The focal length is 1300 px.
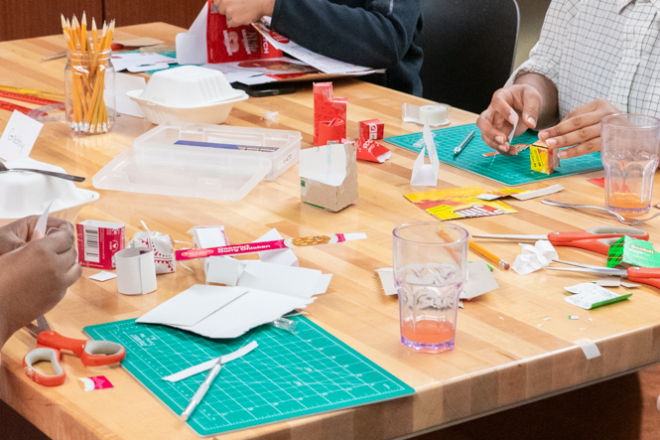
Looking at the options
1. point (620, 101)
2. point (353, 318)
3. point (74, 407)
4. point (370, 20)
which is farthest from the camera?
point (370, 20)

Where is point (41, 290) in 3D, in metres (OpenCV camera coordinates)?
(-0.29, 0.07, 1.31)

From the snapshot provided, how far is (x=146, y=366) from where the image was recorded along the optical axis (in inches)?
49.8

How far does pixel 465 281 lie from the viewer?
4.79 ft

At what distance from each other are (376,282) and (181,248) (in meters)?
0.25

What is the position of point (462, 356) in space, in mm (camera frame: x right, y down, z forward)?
(128, 132, 1297)

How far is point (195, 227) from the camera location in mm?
1664

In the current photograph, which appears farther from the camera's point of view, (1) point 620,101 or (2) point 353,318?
(1) point 620,101

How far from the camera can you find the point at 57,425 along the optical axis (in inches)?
47.2

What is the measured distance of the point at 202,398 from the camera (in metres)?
1.20

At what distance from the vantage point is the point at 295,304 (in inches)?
55.3

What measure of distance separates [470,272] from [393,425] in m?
0.32

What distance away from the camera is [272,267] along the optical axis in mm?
1498

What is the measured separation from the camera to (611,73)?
2.23 metres

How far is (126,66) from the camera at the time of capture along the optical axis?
2596 mm

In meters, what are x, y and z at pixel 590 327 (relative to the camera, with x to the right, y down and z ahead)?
(0.27, 0.11, 1.38)

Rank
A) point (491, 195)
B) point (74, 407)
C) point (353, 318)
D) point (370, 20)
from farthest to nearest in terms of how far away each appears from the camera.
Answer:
1. point (370, 20)
2. point (491, 195)
3. point (353, 318)
4. point (74, 407)

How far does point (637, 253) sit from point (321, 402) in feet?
1.80

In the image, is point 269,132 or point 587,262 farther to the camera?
point 269,132

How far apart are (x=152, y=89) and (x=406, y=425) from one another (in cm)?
113

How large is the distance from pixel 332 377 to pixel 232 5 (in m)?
1.47

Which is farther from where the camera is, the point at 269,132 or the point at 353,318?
the point at 269,132

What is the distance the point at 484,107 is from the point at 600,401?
135 cm
